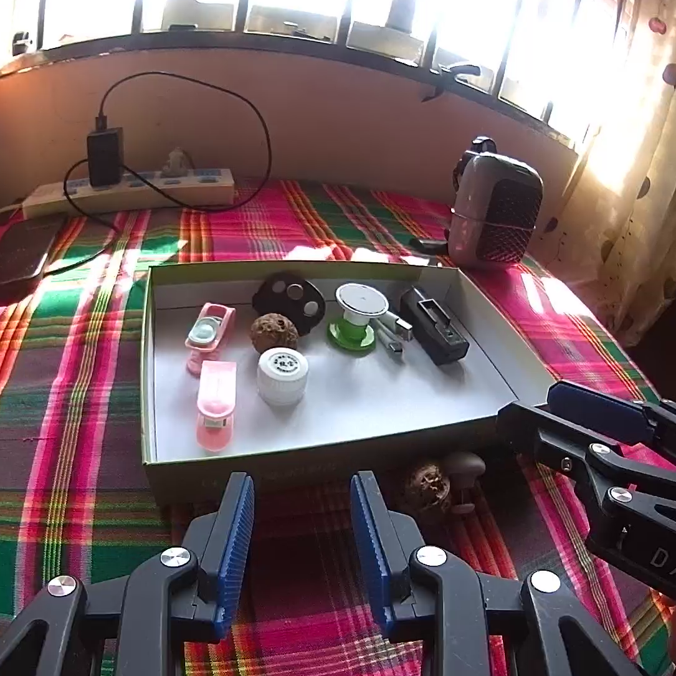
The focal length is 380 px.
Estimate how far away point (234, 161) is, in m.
0.463
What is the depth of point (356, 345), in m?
0.244
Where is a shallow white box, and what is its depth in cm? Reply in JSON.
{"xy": [500, 361], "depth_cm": 25.5}
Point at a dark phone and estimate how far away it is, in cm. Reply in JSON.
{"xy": [17, 261], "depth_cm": 25.1}
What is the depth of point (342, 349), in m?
0.244
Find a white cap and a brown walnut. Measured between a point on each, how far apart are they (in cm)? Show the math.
White cap: at (282, 373), depth ≈ 19.6 cm
Brown walnut: at (274, 333), depth ≈ 21.1 cm
Difference in the image plane ≈ 2.3 cm
Depth difference = 21.1 - 19.6 = 1.5 cm
Distance = √(difference in the image plane² + depth difference²) = √(2.3² + 1.5²) = 2.7 cm
